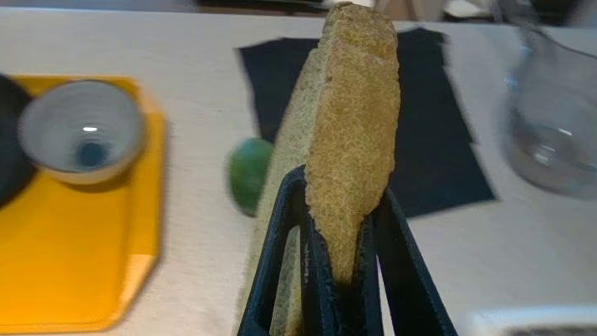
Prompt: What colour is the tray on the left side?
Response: Yellow-orange

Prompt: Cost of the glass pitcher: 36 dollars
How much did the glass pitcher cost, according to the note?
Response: The glass pitcher cost 36 dollars.

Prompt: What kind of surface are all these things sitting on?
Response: A pale, light-coloured tabletop

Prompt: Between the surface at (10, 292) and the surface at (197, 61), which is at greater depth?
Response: surface at (197, 61)

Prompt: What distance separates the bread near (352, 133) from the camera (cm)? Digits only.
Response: 12.2

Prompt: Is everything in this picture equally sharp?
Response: No, the item in the gripper is fairly clear while the background is blurry.

